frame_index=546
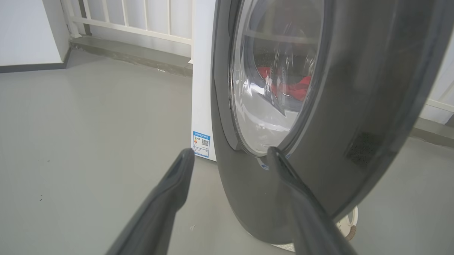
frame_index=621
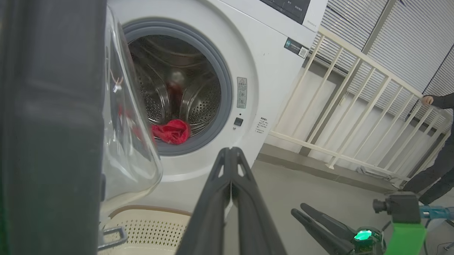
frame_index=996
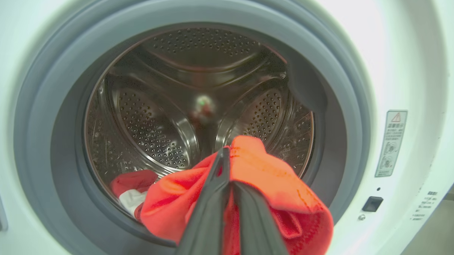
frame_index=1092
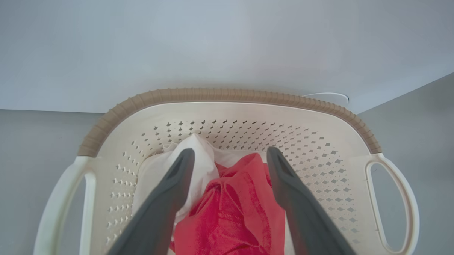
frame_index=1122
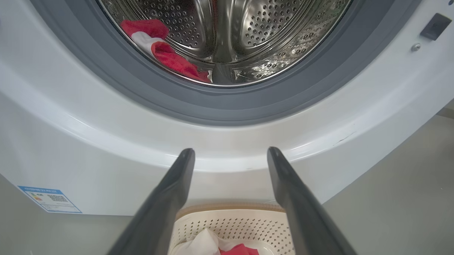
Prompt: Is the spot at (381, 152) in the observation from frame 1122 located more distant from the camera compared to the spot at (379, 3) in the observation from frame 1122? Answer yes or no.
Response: Yes

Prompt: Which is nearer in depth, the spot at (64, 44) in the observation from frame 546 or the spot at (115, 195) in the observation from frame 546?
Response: The spot at (115, 195) in the observation from frame 546

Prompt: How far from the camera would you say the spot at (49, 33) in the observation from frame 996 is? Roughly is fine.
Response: 120 millimeters

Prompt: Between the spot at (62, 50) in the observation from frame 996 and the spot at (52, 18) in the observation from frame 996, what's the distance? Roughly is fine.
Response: 19 millimeters

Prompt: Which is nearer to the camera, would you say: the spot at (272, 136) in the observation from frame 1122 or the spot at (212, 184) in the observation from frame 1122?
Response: The spot at (272, 136) in the observation from frame 1122

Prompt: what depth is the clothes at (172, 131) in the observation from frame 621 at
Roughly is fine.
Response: 554 millimeters

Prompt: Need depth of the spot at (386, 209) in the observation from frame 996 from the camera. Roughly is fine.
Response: 185 millimeters

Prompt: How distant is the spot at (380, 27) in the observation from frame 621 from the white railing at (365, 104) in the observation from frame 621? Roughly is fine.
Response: 633 millimeters

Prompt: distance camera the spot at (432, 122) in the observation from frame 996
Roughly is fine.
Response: 146 millimeters

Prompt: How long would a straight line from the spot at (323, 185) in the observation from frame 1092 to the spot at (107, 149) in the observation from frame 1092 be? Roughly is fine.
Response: 259 millimeters

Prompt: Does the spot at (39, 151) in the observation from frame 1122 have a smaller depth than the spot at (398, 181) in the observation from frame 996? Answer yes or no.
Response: No

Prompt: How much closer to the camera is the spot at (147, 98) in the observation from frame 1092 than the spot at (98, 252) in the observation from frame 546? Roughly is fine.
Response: 235 millimeters

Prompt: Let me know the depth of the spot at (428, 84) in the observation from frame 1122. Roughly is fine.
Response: 184 millimeters

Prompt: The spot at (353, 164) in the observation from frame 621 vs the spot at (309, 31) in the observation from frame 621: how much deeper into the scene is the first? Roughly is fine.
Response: 1366 millimeters

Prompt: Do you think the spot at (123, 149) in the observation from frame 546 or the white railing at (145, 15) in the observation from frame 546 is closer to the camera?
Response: The spot at (123, 149) in the observation from frame 546

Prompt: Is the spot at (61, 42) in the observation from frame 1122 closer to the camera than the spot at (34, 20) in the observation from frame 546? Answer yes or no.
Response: Yes

